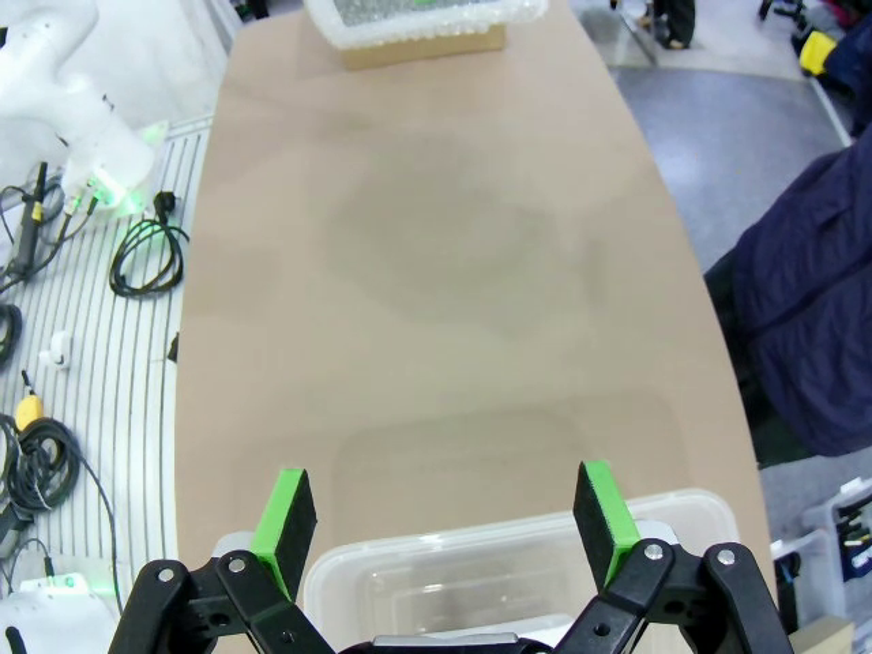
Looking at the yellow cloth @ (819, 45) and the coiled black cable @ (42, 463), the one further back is the yellow cloth.
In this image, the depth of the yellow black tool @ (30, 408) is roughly 61.6 cm.
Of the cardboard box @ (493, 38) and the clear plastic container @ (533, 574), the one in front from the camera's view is the clear plastic container.
